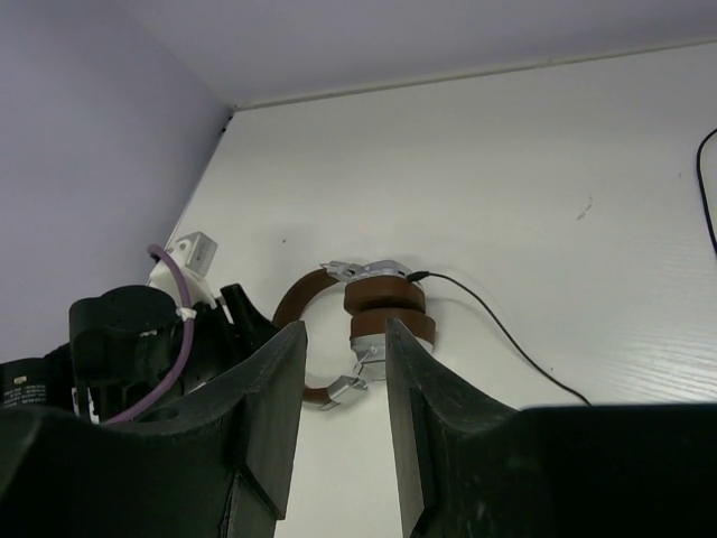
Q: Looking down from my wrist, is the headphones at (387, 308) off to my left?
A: no
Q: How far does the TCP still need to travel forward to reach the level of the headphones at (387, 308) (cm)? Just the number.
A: 15.3
